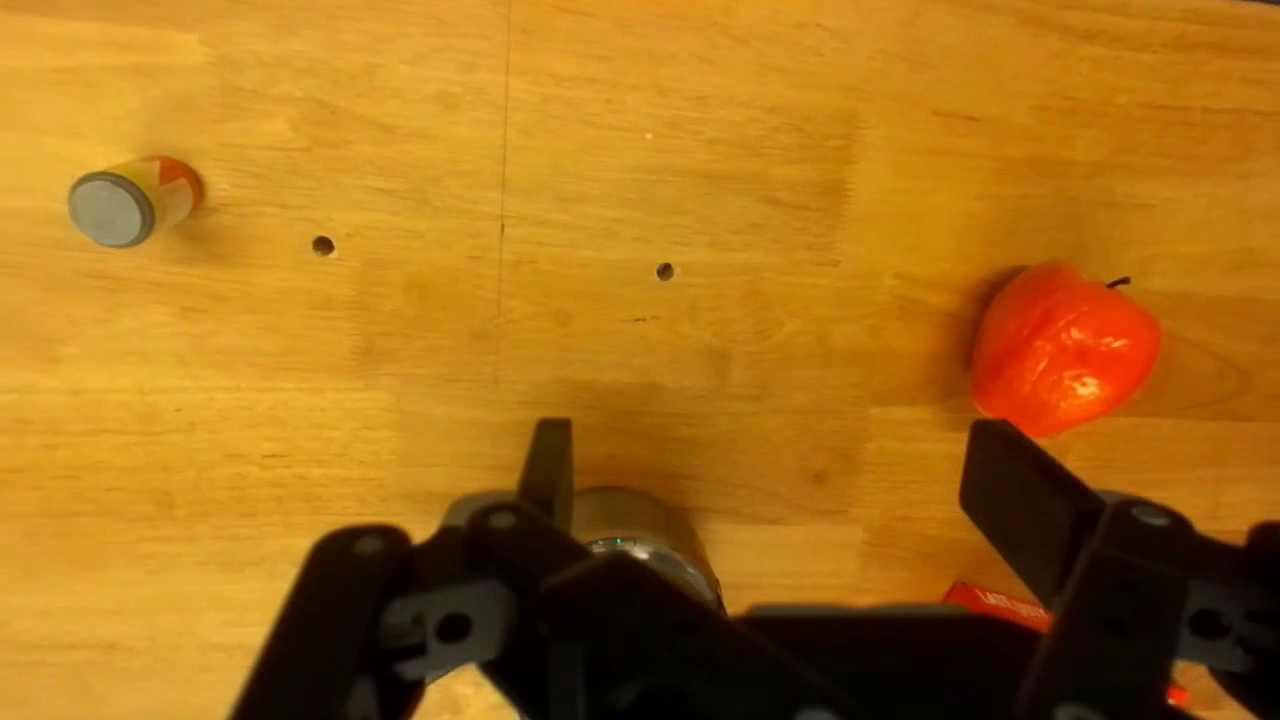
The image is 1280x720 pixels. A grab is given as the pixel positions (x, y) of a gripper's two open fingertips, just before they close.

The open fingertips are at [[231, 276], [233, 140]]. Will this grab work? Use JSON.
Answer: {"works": false, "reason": "misses"}

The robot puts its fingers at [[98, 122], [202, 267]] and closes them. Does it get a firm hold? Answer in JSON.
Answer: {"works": true}

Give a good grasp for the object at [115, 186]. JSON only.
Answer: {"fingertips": [[114, 136], [181, 256]]}

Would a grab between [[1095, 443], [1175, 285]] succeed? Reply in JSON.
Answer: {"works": false, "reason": "misses"}

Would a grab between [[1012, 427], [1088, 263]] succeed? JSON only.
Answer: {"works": true}

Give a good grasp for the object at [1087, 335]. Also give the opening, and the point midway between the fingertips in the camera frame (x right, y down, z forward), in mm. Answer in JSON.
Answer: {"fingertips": [[1012, 430], [1101, 262]], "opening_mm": 90, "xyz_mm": [199, -7, 354]}

